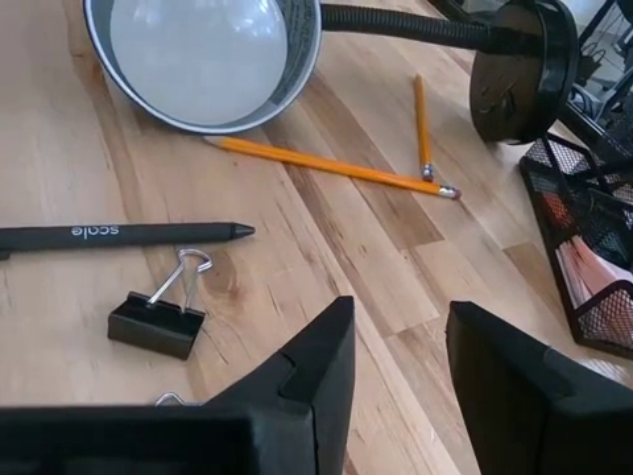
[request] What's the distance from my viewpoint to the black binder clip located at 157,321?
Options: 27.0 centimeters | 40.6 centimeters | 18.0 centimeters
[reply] 18.0 centimeters
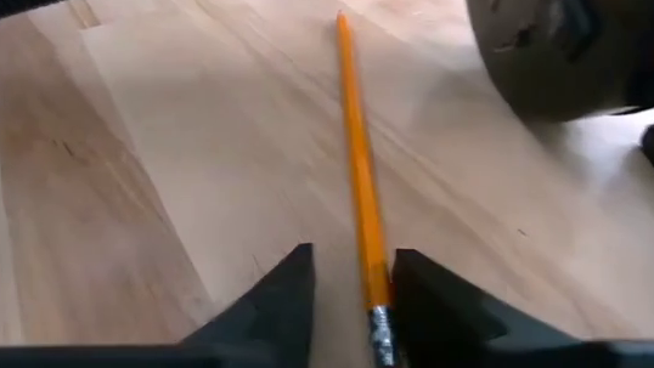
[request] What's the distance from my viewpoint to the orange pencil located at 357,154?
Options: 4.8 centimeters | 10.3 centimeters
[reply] 10.3 centimeters
